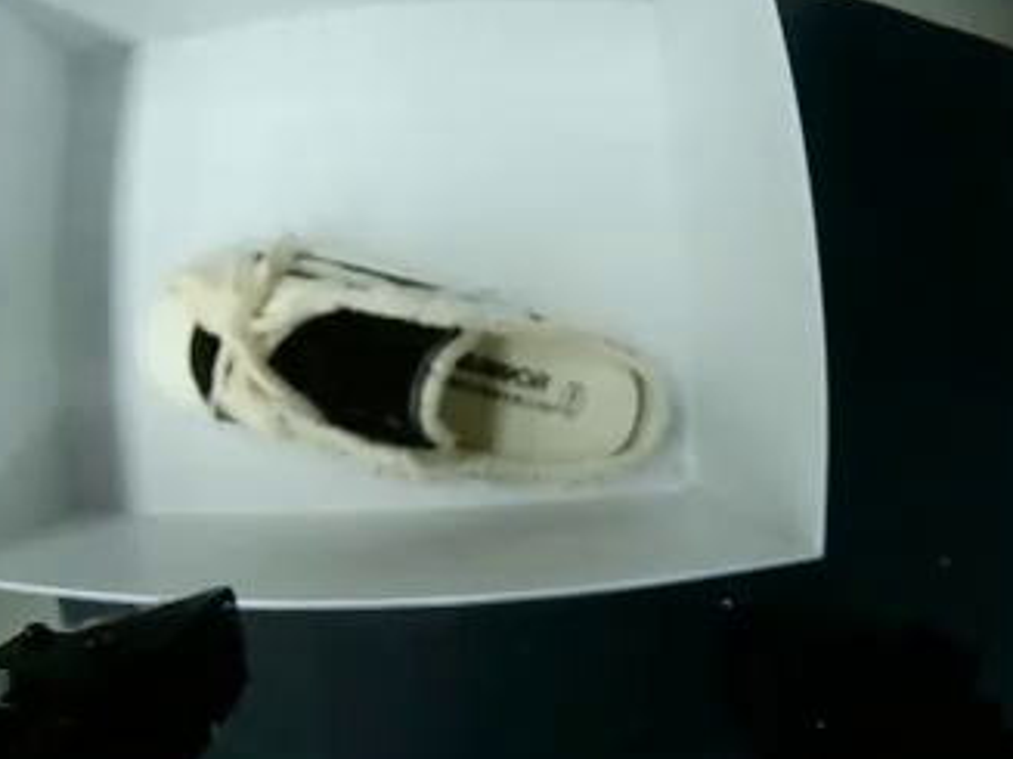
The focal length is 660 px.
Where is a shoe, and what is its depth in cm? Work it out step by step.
Location: (398, 373)
Edge pixels: (380, 467), (430, 285)
Size in the image = √((430 - 380)² + (467 - 285)²) = 189 px
Physical size ≈ 8.1 cm
Depth = focal length · physical size / size in the image = 660 · 8.1 / 189 = 28.3 cm
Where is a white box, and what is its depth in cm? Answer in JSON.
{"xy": [460, 60], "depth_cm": 33.9}
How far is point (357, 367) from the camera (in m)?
0.280
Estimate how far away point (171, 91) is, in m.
0.335
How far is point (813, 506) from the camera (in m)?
0.214
